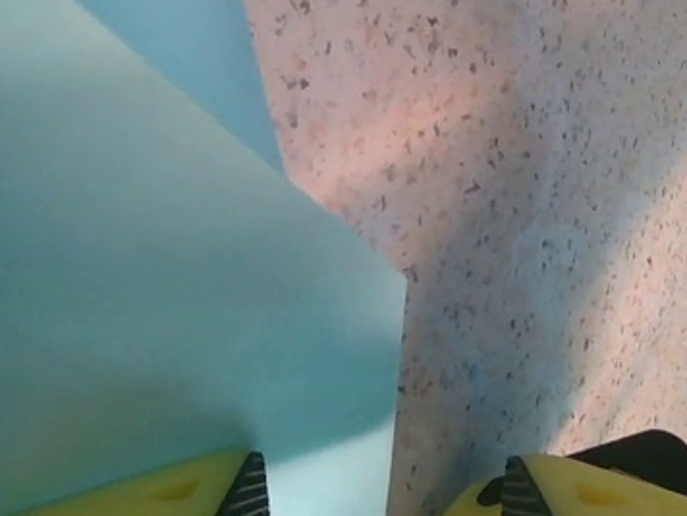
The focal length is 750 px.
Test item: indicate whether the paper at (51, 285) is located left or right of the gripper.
Confirmed: left.
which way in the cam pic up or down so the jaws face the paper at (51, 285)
Needs to go up.
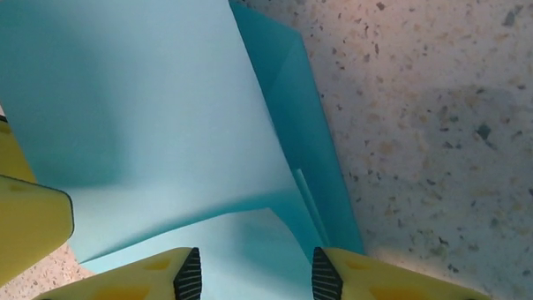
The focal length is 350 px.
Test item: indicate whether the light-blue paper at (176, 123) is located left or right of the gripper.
Confirmed: left.
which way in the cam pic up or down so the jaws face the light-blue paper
Needs to go up.
